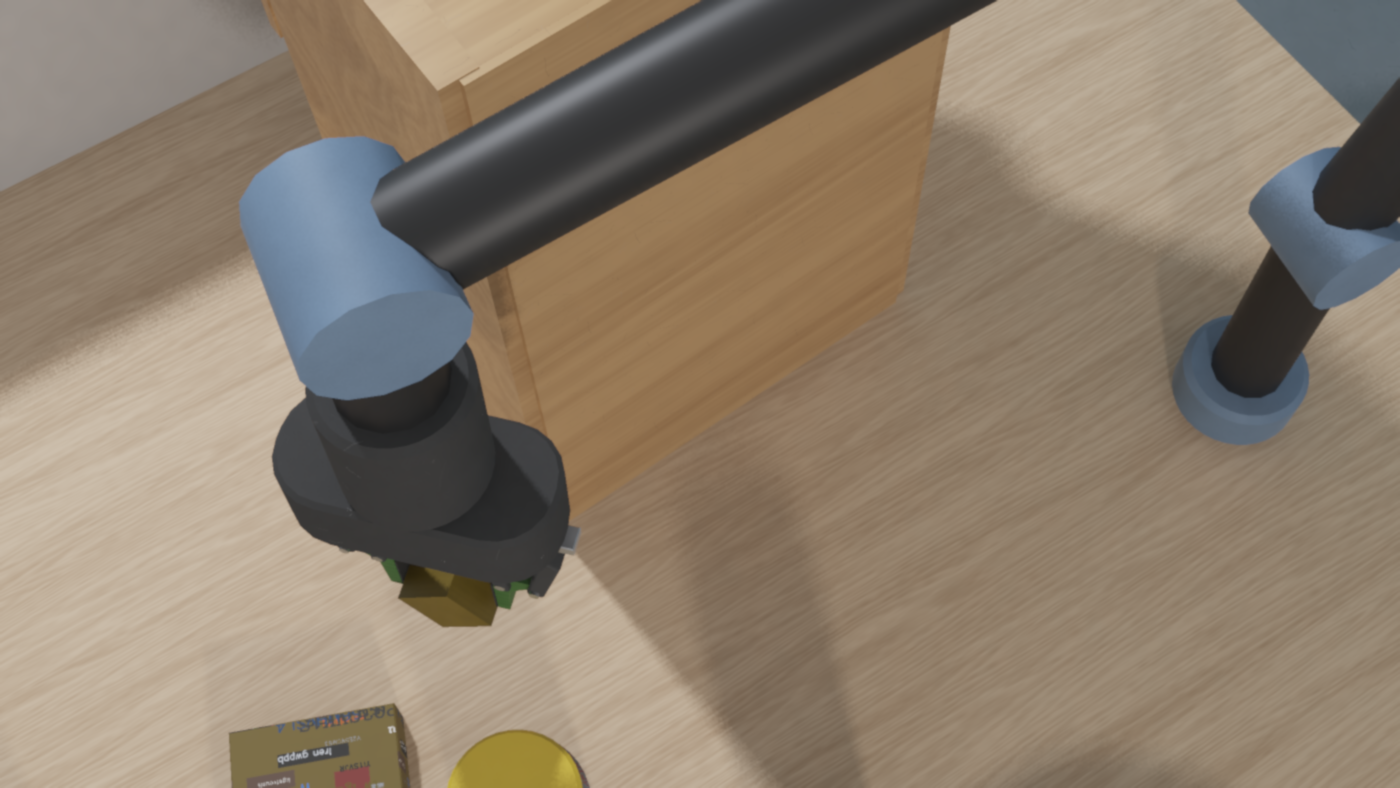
In this image, the depth of the point at [447, 437] is roughly 565 millimeters.
Of the point at [590, 743] and the point at [766, 7], the camera is closer to the point at [766, 7].
The point at [1364, 302] lies at roughly 1017 millimeters from the camera.
The point at [521, 465] lies at roughly 630 millimeters from the camera.
The camera sees the point at [282, 232] at a depth of 490 millimeters.
The distance between the camera and the point at [939, 124] comes out to 1082 millimeters.
The distance separating the point at [447, 437] and the point at [1364, 302] is roughly 673 millimeters.
